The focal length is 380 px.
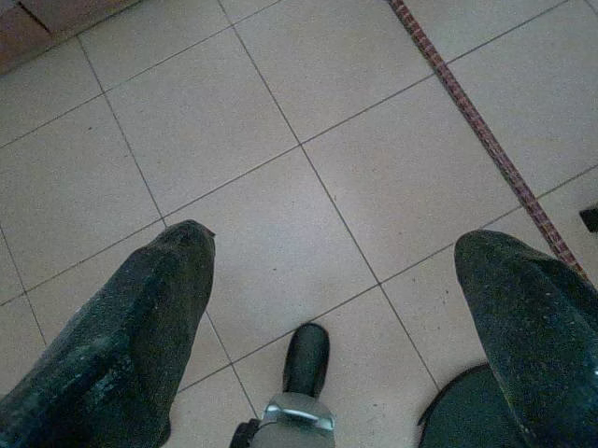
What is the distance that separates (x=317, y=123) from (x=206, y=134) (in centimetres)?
22.1

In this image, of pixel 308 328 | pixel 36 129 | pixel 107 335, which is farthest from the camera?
pixel 36 129

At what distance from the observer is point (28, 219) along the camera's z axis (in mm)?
729

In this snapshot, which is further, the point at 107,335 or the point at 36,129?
the point at 36,129

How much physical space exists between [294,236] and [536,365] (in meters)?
0.631

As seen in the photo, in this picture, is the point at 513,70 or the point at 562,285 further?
the point at 513,70

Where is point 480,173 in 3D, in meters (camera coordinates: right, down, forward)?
(0.342, -0.083, 0.690)

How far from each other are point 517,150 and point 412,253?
0.285 meters

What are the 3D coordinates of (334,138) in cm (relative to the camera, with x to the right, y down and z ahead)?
(7.2, -15.4, 72.2)

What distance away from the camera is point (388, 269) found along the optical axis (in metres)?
0.674

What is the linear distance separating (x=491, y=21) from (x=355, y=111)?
1.097ft

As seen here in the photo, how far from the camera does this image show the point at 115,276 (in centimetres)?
7.0

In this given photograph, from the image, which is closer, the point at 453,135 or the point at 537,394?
the point at 537,394

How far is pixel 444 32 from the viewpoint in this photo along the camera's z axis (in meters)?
0.742

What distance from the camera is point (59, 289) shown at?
0.696 meters

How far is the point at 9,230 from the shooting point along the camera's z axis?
725 millimetres

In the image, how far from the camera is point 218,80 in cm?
75.8

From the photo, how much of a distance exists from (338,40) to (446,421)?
73.5cm

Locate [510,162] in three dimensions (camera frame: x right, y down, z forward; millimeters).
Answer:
(401, -103, 695)

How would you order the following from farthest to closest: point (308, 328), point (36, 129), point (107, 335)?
point (36, 129) > point (308, 328) > point (107, 335)

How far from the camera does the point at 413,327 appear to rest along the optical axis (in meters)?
0.653

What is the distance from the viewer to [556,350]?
2.47 inches

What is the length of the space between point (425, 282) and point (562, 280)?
0.634m
